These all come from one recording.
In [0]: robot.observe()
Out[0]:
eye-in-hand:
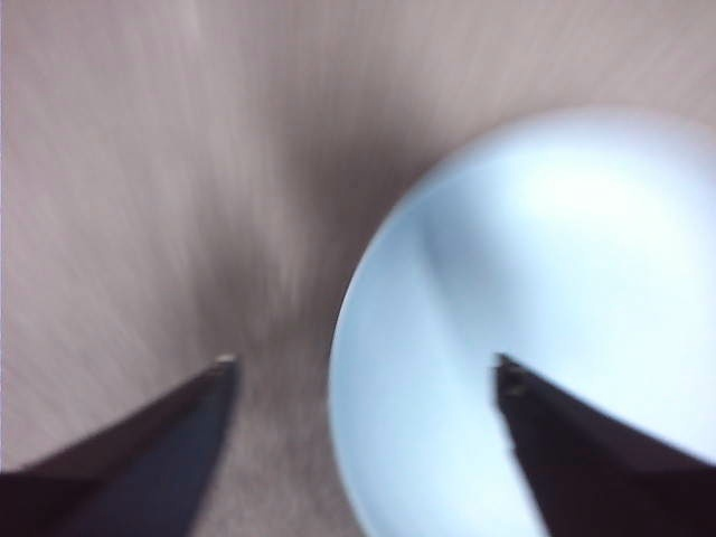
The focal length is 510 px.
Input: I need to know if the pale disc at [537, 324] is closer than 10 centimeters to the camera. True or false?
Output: False
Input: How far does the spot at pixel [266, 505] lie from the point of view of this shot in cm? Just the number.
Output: 23.1
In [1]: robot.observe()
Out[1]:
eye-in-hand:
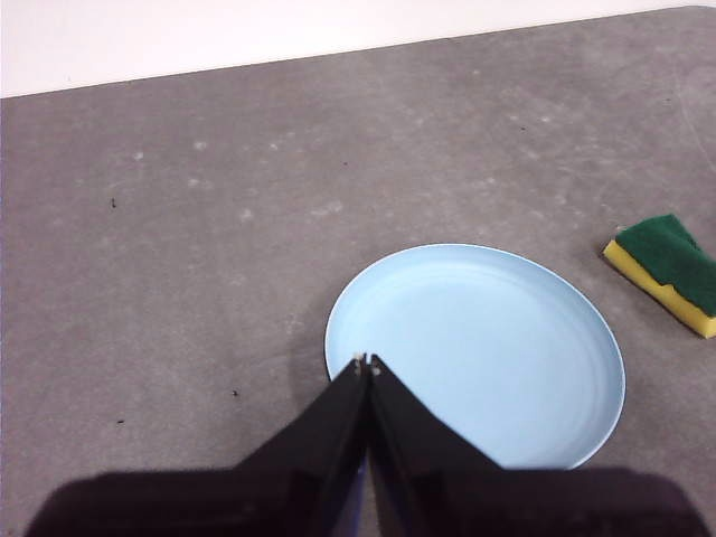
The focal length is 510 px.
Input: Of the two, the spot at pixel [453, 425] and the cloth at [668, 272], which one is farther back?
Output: cloth at [668, 272]
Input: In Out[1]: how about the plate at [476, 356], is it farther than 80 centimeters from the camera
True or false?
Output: False
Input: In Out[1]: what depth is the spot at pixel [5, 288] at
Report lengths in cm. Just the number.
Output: 41.7
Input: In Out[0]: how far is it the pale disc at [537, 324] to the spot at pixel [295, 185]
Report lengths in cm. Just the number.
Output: 14.1
